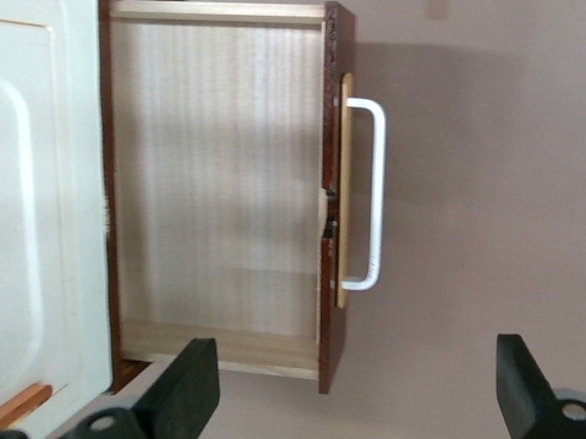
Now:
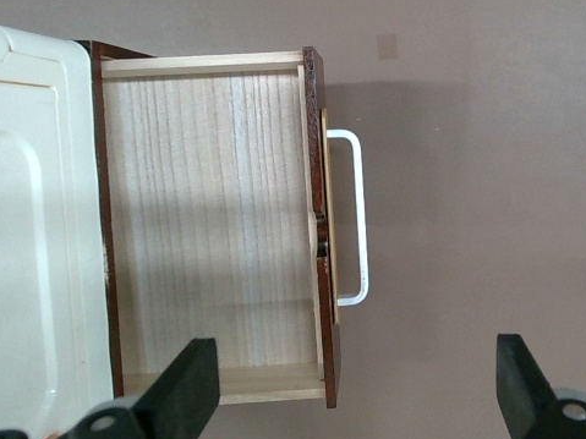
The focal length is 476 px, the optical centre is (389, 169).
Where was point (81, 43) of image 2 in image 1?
out of view
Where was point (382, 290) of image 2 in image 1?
[401, 272]
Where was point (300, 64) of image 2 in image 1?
[323, 20]
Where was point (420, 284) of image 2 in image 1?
[443, 270]
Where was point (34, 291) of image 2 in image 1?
[19, 242]
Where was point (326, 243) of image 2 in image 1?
[334, 223]
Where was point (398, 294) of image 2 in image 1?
[419, 276]
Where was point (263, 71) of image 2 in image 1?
[289, 24]
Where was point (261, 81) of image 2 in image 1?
[285, 35]
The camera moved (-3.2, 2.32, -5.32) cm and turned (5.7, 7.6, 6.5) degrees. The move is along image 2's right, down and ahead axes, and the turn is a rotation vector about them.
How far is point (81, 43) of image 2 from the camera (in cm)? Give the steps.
In image 1: out of view, so can't triangulate
Estimated depth ≈ 37.6 cm
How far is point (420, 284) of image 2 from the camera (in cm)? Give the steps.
In image 1: (443, 270)
Lens distortion: small
Without the rotation = (443, 270) rotated by (-5.7, -7.6, -6.5) degrees = (394, 316)
Shift in y = 316 - 284 = 32 px
Pixels from centre = 316 - 169 = 147 px
Depth = (focal length × move down - pixels from centre × move ahead) / shift = (476 × 2.32 - 147 × (-5.32)) / 32 = (1104.32 - (-782.04)) / 32 = 1886.36 / 32 = 58.9 cm
